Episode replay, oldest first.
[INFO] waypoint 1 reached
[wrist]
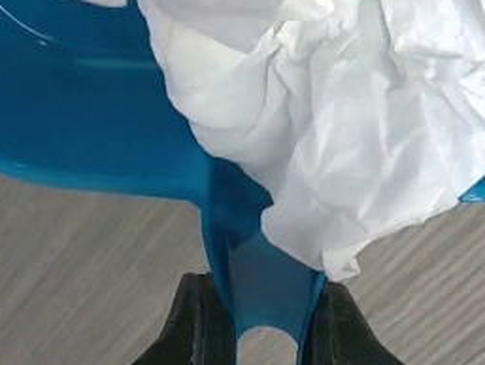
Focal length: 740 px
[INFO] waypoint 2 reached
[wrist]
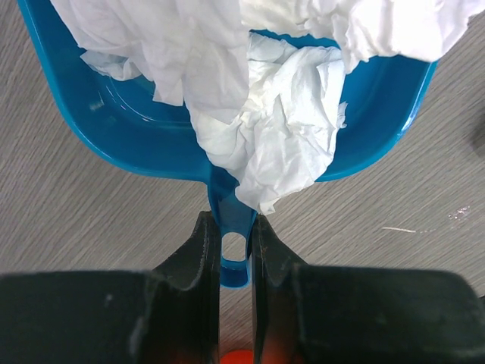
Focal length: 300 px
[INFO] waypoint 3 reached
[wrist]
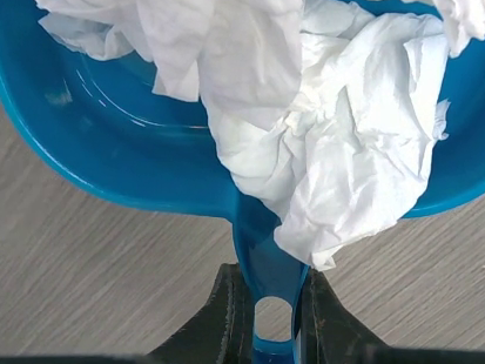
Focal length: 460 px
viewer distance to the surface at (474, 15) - 7.0 centimetres.
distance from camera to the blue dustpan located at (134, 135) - 12.6 centimetres.
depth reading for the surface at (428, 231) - 25.1 centimetres.
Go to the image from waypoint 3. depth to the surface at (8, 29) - 10.1 centimetres.
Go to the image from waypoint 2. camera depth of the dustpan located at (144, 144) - 11.5 centimetres.
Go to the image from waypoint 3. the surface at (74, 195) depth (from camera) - 28.2 centimetres.
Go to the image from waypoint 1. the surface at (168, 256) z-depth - 17.7 centimetres.
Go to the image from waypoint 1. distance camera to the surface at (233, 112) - 9.6 centimetres.
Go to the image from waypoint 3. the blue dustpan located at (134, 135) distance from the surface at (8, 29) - 3.6 centimetres.
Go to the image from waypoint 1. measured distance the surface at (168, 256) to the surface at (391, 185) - 9.3 centimetres.
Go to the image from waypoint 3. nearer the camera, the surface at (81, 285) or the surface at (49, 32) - The surface at (49, 32).
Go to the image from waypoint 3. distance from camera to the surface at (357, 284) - 26.9 centimetres.
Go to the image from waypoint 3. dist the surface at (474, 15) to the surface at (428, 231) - 20.2 centimetres.
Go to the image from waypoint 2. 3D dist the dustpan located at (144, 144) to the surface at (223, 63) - 5.5 centimetres.
